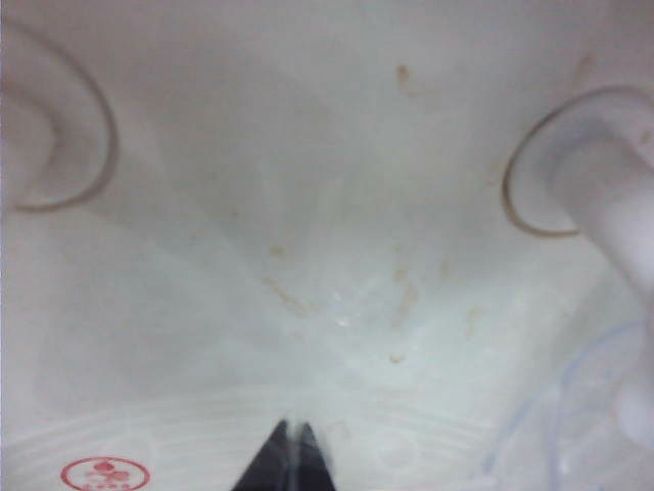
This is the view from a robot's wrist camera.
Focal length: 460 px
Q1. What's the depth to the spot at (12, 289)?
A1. 3.5 inches

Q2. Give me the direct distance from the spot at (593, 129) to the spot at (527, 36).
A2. 0.9 inches

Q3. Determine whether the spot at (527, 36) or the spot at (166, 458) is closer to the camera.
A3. the spot at (527, 36)

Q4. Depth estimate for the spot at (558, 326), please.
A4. 4.8 inches

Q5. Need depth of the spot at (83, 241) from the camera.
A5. 3.4 inches

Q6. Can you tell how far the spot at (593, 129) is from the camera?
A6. 3.3 inches

